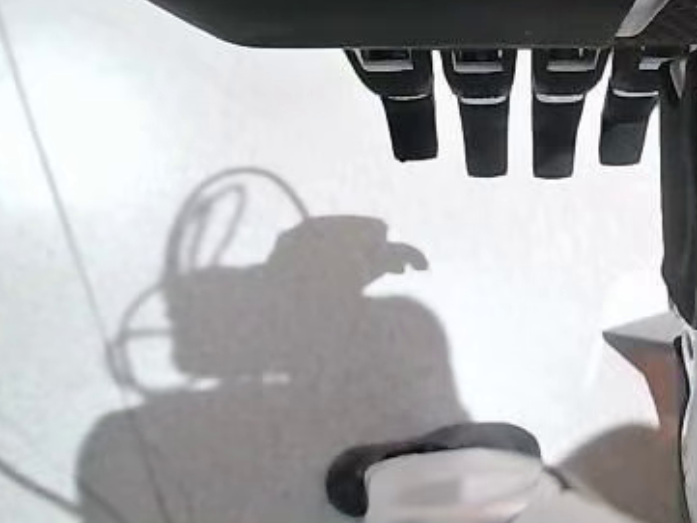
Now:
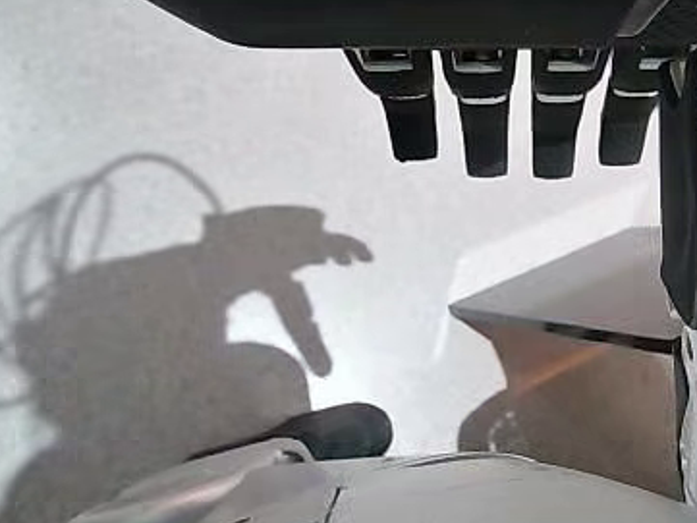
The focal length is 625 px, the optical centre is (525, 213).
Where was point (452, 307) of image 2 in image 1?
[606, 334]
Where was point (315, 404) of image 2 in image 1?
[466, 416]
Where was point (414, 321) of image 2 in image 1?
[568, 343]
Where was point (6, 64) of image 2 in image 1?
[225, 59]
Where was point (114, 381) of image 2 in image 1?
[285, 366]
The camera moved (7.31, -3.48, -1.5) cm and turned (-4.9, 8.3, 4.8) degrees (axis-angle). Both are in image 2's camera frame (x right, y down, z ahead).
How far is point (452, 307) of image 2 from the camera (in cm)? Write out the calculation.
Match in image 1: (606, 334)
Lens distortion: small
Without the rotation = (606, 334) rotated by (4.9, -8.3, -4.8) degrees = (522, 275)
Disparity in x = 522 - 452 = 70 px
Pixels from centre = 522 - 525 = -3 px
Depth = (focal length * move right - pixels from centre * move ahead) / disparity = (625 * 7.31 - (-3) * (-1.5)) / 70 = (4568.75 - 4.5) / 70 = 4564.25 / 70 = 65.2 cm
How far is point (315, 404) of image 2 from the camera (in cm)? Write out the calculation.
Match in image 1: (466, 416)
Lens distortion: small
Without the rotation = (466, 416) rotated by (4.9, -8.3, -4.8) degrees = (391, 370)
Disparity in x = 391 - 315 = 76 px
Pixels from centre = 391 - 525 = -134 px
Depth = (focal length * move right - pixels from centre * move ahead) / disparity = (625 * 7.31 - (-134) * (-1.5)) / 76 = (4568.75 - 201) / 76 = 4367.75 / 76 = 57.5 cm
